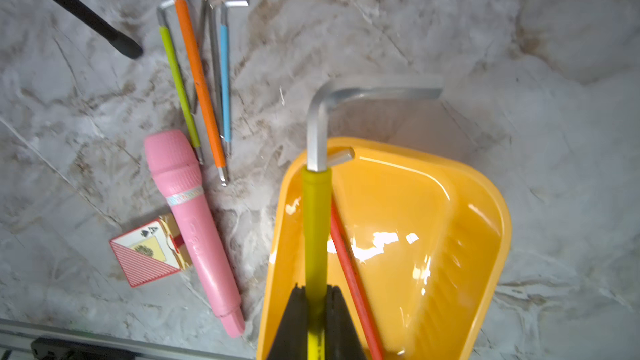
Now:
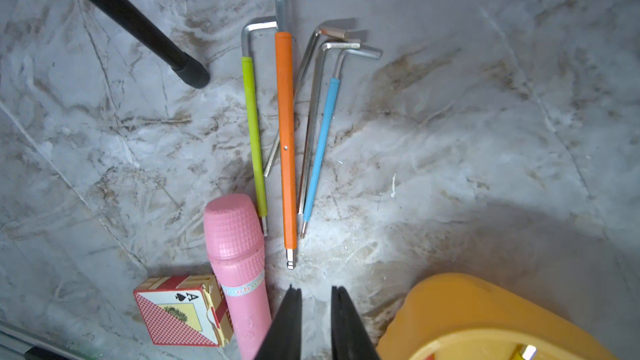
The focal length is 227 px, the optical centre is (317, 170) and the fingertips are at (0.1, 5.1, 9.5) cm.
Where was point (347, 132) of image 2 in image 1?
[241, 63]
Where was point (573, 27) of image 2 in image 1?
out of view
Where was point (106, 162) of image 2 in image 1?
[79, 140]
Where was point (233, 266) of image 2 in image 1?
[168, 176]
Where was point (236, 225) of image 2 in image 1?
[166, 143]
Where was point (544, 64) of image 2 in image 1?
out of view
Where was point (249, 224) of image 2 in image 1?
[178, 143]
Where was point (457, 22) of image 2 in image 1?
out of view
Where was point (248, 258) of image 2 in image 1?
[180, 169]
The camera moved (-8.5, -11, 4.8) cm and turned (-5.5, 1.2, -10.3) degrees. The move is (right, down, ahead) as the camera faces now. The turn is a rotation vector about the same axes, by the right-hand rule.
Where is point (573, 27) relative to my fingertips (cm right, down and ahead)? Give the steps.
In image 1: out of view, so can't triangulate
Depth ≈ 13.3 cm
Right of the camera ≈ 15.1 cm
Down from the camera ≈ -7.9 cm
Offset = (right, down, depth) - fingertips = (15.1, -7.9, 13.3) - (0.1, 5.1, 9.5) = (15.0, -13.0, 3.8) cm
Would closing now pinch that exact spot? no
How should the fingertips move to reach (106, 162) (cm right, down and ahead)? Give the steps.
In image 1: (79, 140)
Lens distortion: small
With the camera's turn undone = (79, 140) rotated by (5.5, -1.2, 10.3) degrees = (74, 72)
Disparity in y = 72 - 162 = -90 px
Pixels from centre = 72 - 170 = -98 px
Depth = (focal length · move down - pixels from centre · move ahead) / disparity = (227 · (-11) - (-98) · 4.8) / (-90) = (-2497 - (-470.4)) / (-90) = -2026.6 / (-90) = 22.5 cm
Right of the camera = (x - centre x) · depth / focal length = (106 - 317) · 22.5 / 227 = -20.9 cm
Down from the camera = (y - centre y) · depth / focal length = (162 - 170) · 22.5 / 227 = -0.8 cm
Offset = (right, down, depth) - fingertips = (-20.9, -0.8, 22.5) - (0.1, 5.1, 9.5) = (-21.0, -5.9, 13.0) cm
Would closing now pinch that exact spot? no
